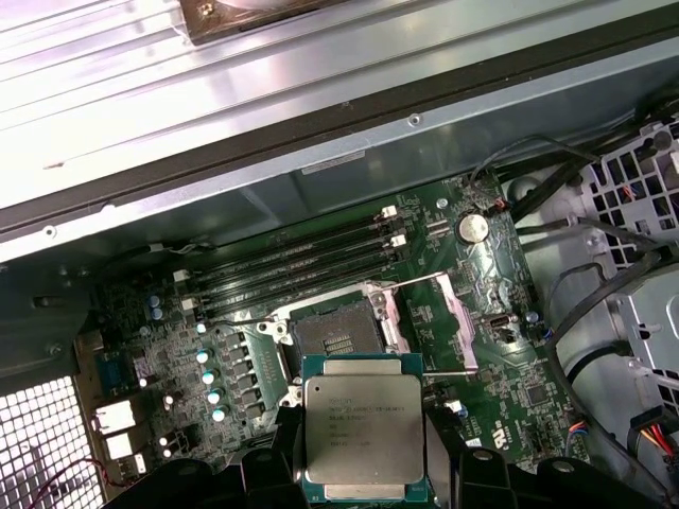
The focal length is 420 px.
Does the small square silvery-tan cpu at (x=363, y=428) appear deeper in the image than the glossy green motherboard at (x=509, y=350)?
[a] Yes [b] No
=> b
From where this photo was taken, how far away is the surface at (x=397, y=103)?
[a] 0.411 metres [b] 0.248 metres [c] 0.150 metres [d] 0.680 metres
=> c
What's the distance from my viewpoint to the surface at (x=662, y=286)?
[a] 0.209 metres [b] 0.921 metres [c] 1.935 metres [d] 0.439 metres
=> a
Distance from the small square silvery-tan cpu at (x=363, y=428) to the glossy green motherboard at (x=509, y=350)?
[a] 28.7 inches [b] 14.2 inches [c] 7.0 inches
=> c
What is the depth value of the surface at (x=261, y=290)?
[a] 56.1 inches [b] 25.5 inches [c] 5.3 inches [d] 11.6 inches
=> d
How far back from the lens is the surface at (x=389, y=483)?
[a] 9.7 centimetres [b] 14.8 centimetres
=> b
